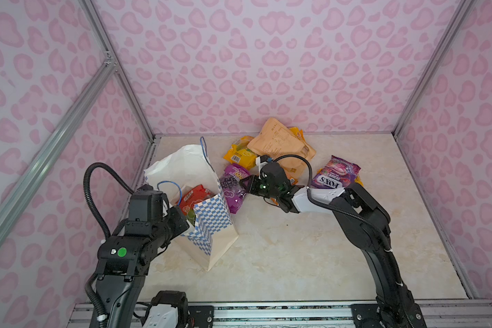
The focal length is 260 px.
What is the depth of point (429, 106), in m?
1.047
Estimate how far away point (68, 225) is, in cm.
75.8
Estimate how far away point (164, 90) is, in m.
1.077
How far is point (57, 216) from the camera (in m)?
0.717
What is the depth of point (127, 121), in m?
1.077
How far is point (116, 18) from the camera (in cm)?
85.4
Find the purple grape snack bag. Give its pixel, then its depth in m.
(235, 195), 0.923 m
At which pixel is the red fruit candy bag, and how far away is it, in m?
(189, 198), 0.929 m
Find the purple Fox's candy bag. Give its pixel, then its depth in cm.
(337, 172), 98.6 cm
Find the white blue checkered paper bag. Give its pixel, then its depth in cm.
(213, 230), 81.2 cm
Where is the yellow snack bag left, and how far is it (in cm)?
(239, 153), 108.7 cm
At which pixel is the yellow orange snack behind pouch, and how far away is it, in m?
(294, 129), 1.178 m
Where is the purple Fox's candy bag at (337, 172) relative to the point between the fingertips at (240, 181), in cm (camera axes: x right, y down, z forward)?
36.8, -3.4, 0.8
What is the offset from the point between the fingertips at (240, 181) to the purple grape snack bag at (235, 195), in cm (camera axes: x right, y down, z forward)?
-1.4, 4.1, -5.5
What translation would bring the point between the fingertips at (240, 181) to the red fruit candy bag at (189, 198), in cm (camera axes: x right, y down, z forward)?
-18.0, 5.6, -5.0
